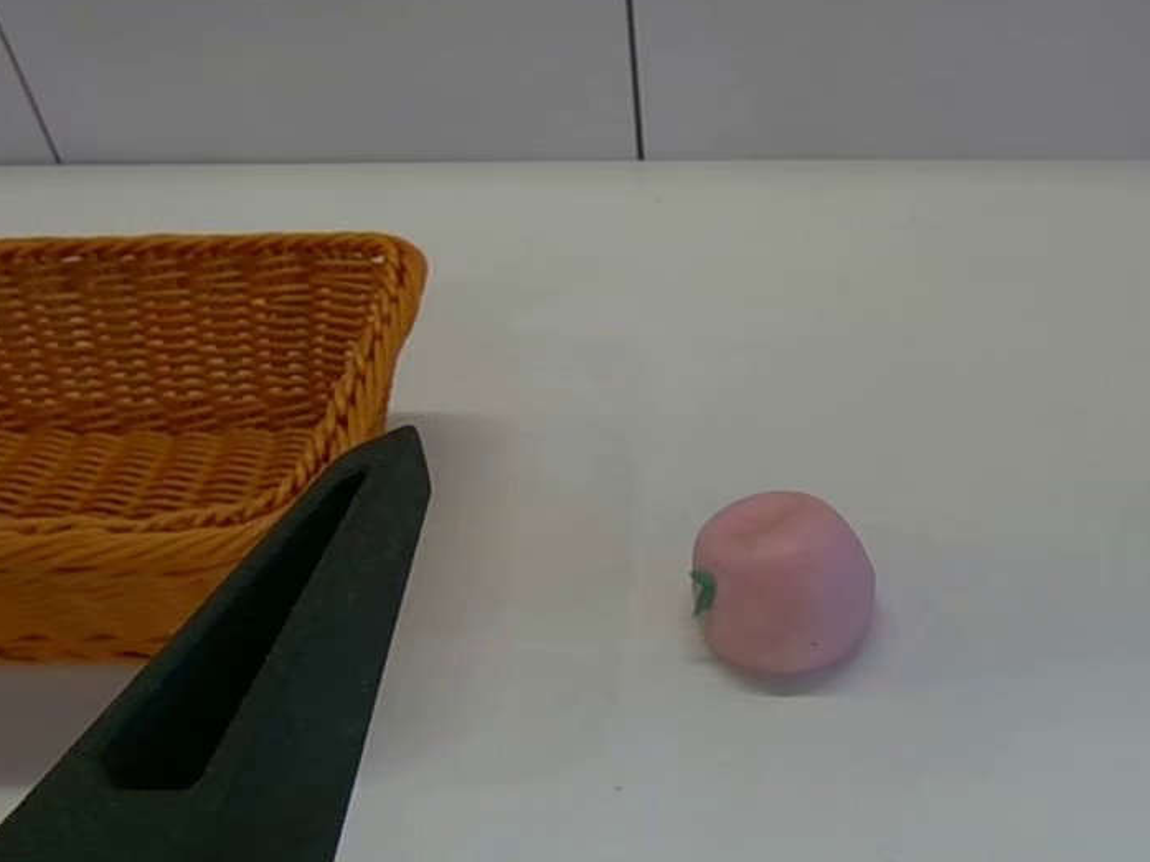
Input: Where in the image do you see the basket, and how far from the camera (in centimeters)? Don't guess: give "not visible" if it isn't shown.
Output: (4, 253), 42.3 centimeters
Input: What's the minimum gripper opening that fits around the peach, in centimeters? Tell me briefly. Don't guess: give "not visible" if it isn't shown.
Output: Around 5.9 centimeters across.
